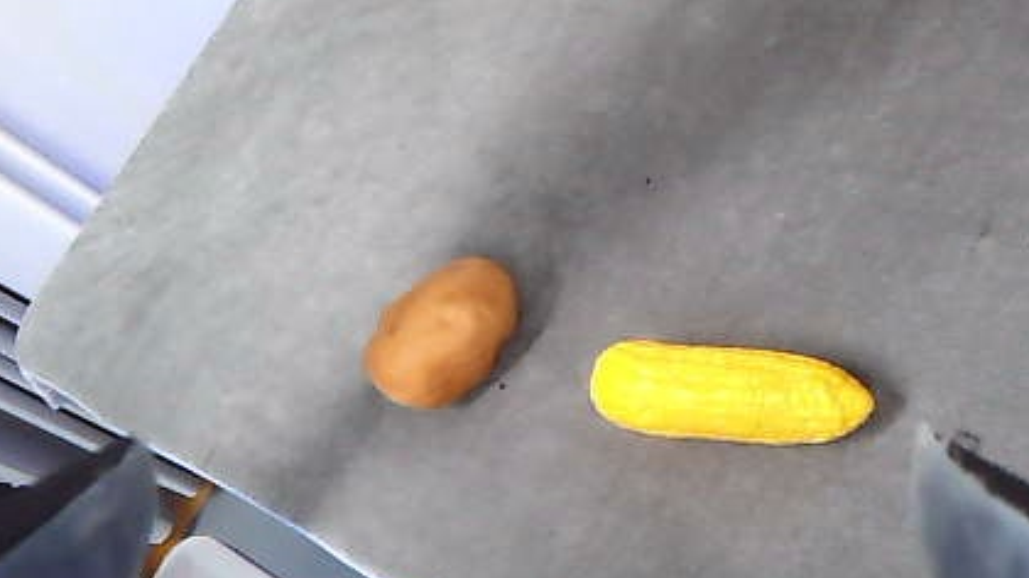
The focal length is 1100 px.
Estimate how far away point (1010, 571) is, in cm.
9.2
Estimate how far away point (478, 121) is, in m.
0.72
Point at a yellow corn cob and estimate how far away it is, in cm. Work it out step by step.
Pixel: (662, 388)
Opposite edges: (590, 384), (874, 404)
Size in pixels = √((874 - 590)² + (404 - 384)²) = 285 px
Actual size ≈ 12.7 cm
Distance = focal length · actual size / size in pixels = 1100 · 12.7 / 285 = 49.0 cm
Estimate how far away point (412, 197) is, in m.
0.72
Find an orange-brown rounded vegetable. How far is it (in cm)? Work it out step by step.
Pixel: (434, 349)
Opposite edges: (378, 386), (513, 285)
Size in pixels = √((513 - 378)² + (386 - 285)²) = 169 px
Actual size ≈ 9.0 cm
Distance = focal length · actual size / size in pixels = 1100 · 9.0 / 169 = 58.6 cm
